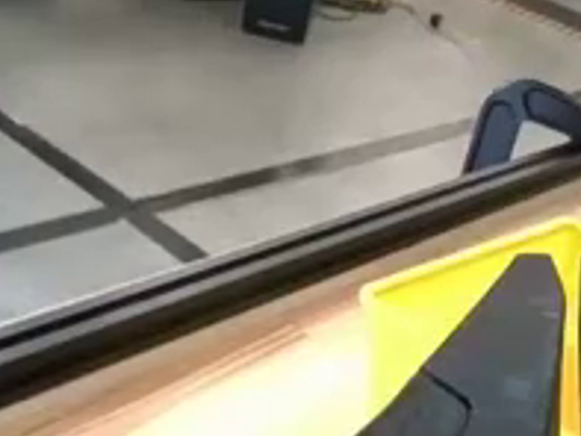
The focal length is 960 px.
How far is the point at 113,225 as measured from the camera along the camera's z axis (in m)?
2.261

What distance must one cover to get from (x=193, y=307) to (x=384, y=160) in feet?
8.137

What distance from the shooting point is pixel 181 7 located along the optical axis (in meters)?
3.864

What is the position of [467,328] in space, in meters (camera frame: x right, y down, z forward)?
(0.015, 0.010, 0.083)

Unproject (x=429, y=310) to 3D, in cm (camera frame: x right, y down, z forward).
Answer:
(5.7, 3.7, 38.7)

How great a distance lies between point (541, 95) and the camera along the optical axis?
2.230ft

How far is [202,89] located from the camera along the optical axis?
3107mm

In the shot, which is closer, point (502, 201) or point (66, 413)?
point (66, 413)

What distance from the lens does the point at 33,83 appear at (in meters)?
2.906

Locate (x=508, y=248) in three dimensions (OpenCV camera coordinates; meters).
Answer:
(0.097, 0.014, 0.418)

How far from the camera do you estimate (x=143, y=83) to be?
10.044ft

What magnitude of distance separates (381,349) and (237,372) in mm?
71

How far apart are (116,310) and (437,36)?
12.809 feet

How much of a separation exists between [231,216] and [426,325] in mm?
2013

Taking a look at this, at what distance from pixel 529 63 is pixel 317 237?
376.2cm

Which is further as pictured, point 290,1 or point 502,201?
point 290,1

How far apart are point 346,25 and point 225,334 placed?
12.256ft

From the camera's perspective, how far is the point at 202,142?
2.755m

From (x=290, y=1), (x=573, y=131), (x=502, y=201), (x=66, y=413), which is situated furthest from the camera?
(x=290, y=1)

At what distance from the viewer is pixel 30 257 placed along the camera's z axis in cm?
208.9

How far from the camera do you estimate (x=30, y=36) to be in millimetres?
3249

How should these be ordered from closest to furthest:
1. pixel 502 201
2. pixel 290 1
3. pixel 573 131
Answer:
pixel 502 201 < pixel 573 131 < pixel 290 1
